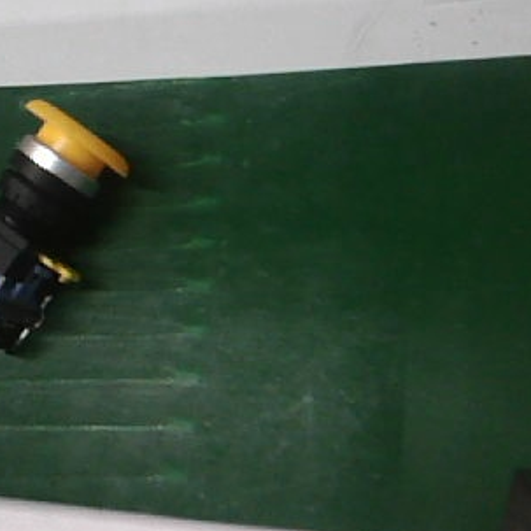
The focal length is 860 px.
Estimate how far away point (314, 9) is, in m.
0.374
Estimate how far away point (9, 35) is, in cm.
42.8
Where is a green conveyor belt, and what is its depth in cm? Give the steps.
Location: (379, 290)
Endpoints: (229, 79), (229, 519)
Span in pixels = 519 - 79 = 440 px
True span ~ 14.8 cm
Depth = focal length * true span / span in pixels = 860 * 14.8 / 440 = 28.9 cm
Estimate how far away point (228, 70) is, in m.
0.376
